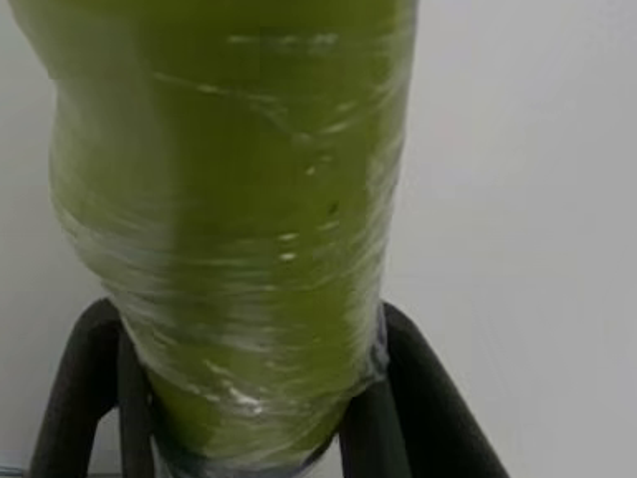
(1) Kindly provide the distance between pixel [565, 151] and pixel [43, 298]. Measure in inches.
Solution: 3.9 inches.
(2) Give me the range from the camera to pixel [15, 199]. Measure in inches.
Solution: 7.7 inches.
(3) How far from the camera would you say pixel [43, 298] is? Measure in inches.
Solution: 8.0 inches.
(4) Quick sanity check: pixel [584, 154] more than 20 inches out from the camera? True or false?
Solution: False.
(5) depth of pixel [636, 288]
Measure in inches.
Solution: 7.7 inches.
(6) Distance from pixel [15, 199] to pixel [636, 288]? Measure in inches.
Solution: 4.4 inches.
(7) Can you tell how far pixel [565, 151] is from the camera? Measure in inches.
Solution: 7.3 inches.
